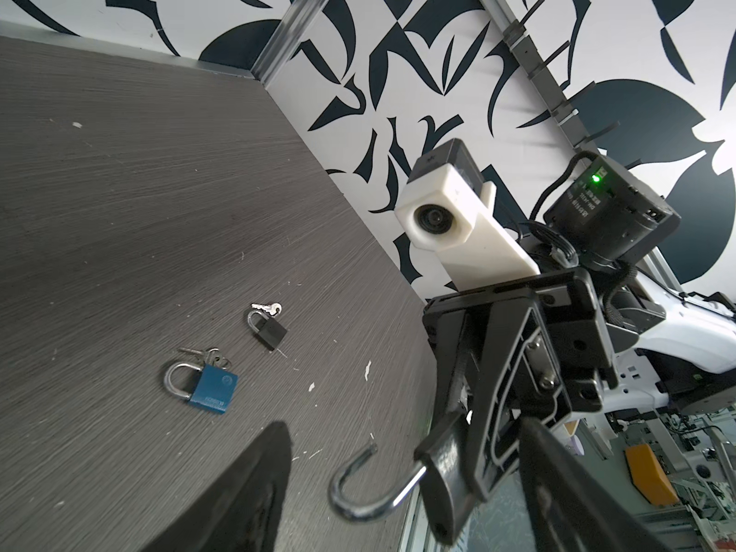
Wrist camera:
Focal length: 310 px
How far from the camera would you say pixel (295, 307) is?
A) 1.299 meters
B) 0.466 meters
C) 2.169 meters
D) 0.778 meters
B
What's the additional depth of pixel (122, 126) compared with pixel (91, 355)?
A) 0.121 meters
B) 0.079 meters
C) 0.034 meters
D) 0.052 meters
A
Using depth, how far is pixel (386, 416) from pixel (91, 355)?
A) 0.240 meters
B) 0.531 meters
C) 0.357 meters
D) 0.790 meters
C
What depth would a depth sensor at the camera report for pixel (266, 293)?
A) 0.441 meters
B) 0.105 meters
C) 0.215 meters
A
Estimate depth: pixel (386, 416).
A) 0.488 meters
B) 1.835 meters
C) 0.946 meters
A
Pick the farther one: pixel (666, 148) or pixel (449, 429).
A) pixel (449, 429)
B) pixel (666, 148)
B
